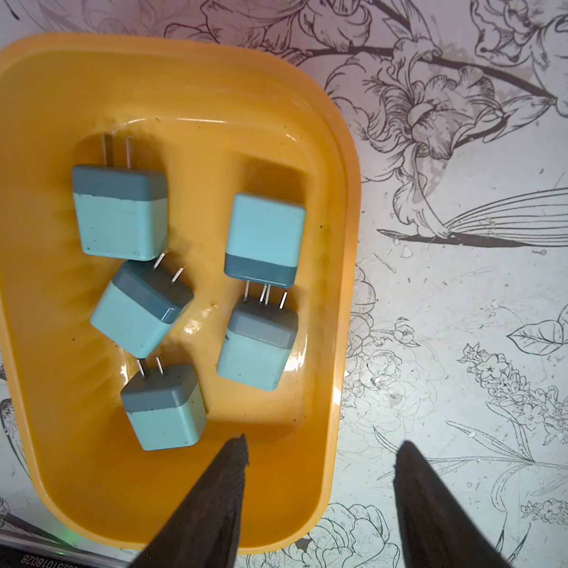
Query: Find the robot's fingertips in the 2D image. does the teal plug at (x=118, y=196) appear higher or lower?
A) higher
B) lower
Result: A
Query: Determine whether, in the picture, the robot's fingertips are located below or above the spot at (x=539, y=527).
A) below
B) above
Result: B
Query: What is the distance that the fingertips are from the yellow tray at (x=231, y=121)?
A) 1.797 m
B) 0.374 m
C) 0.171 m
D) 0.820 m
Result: C
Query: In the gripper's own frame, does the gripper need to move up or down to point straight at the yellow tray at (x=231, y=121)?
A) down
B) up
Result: B
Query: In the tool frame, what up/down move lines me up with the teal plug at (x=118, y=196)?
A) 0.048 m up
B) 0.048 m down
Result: A
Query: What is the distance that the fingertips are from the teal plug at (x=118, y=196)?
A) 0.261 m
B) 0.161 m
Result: B
